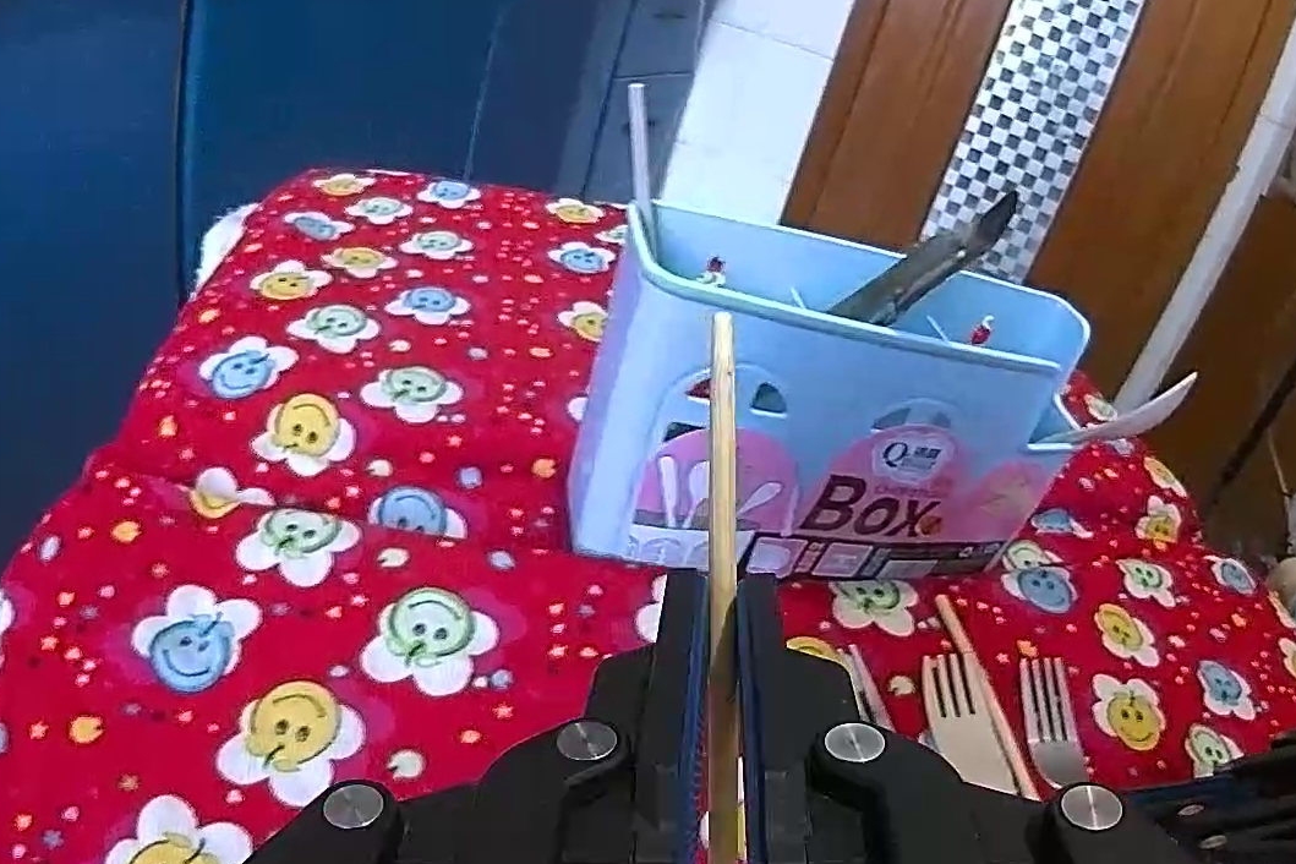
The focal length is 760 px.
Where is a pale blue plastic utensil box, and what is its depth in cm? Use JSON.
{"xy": [891, 449], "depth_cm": 24.7}
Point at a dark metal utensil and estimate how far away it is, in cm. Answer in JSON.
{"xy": [952, 251], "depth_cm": 20.8}
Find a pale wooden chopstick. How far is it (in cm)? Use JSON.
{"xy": [952, 627], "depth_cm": 27.1}
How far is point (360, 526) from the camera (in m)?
0.231
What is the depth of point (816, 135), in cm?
157.0
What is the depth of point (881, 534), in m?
0.274
